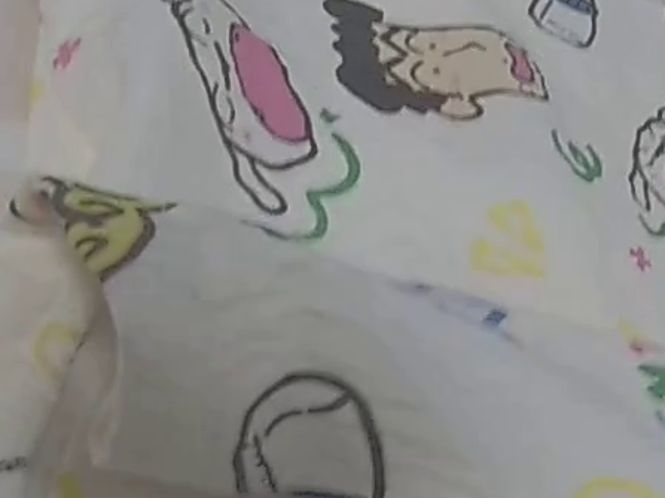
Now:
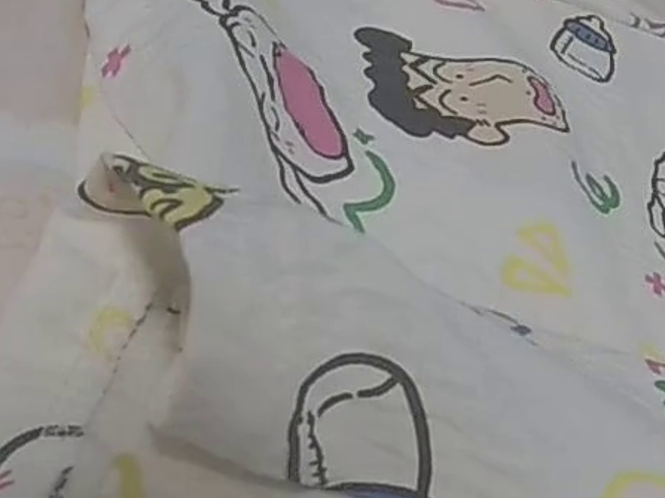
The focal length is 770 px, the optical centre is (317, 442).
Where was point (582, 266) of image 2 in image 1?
[558, 245]
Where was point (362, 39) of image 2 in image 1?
[330, 10]
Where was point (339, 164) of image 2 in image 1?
[302, 148]
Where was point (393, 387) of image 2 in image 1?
[344, 404]
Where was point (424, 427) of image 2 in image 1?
[377, 442]
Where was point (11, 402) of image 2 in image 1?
out of view
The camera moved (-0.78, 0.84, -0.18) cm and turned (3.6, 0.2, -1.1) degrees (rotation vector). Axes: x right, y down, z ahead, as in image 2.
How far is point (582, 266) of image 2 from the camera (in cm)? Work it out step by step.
In image 1: (558, 245)
Lens distortion: too large to triangulate
Depth by eye ≈ 18.0 cm
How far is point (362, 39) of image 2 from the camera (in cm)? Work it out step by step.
In image 1: (330, 10)
Lens distortion: too large to triangulate
Depth by eye ≈ 19.1 cm
